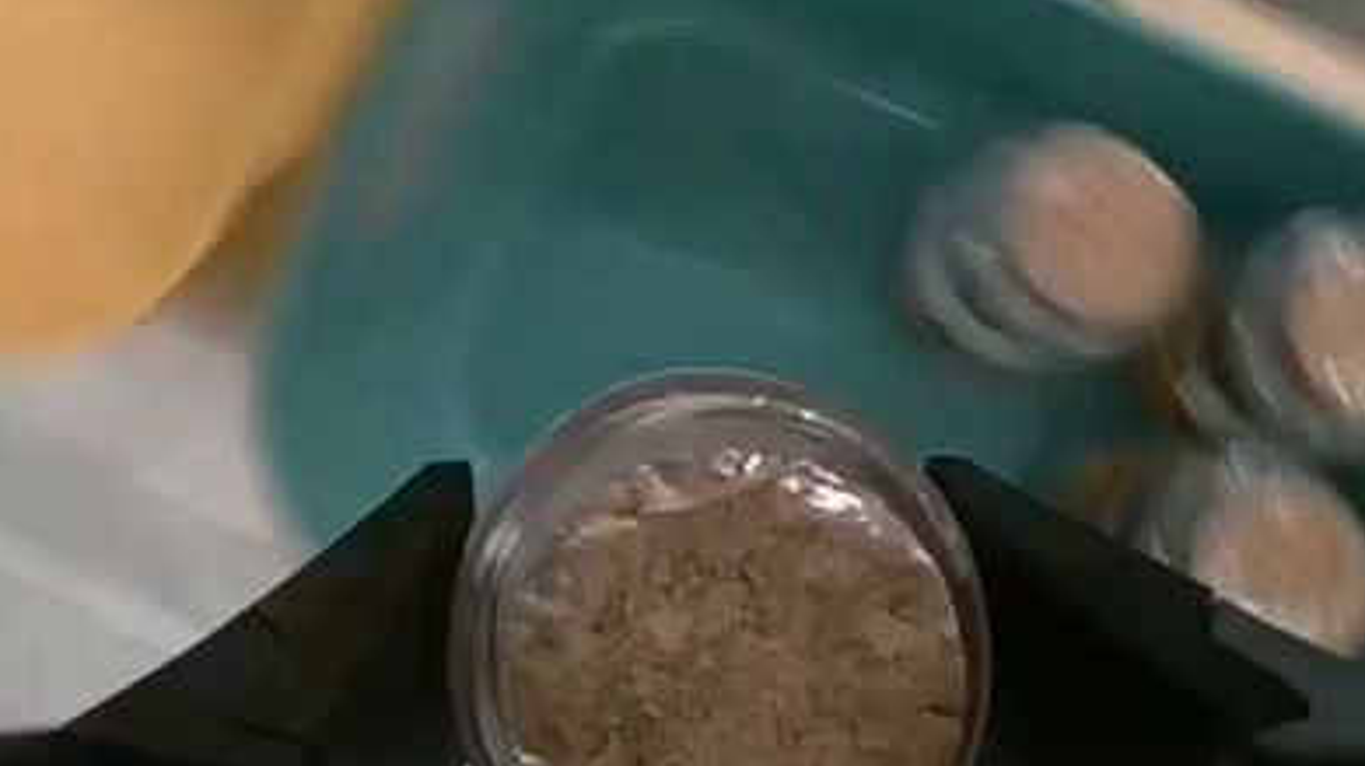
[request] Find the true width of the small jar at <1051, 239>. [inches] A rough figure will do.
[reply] About 2 in
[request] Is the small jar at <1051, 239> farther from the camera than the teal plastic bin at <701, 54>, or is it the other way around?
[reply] The teal plastic bin
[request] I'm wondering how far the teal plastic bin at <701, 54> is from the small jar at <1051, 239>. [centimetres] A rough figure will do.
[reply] About 9 cm
